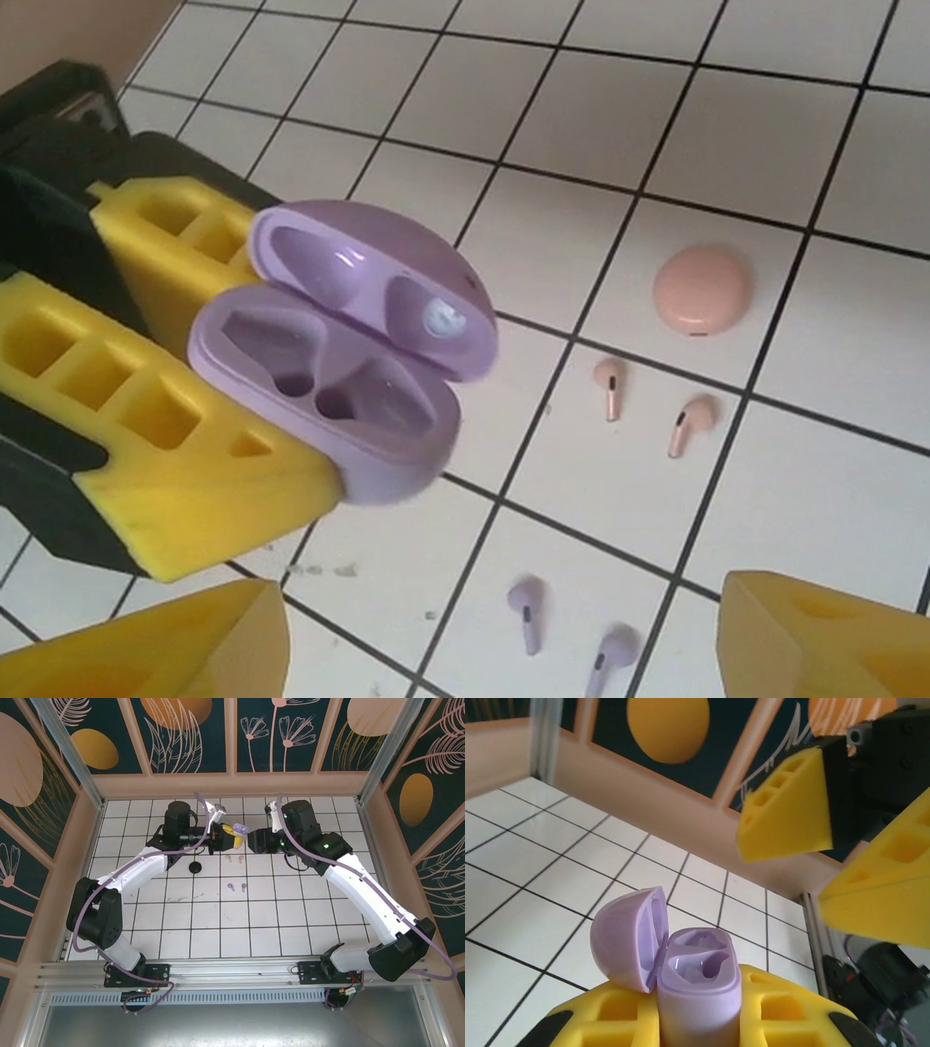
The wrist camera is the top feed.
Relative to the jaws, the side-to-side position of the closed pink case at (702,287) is 11.2 cm right.
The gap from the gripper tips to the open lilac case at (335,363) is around 5.2 cm.
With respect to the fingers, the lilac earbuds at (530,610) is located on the right.
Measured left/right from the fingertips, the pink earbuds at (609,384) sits 6.5 cm right.
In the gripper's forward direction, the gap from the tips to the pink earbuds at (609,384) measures 28.1 cm.
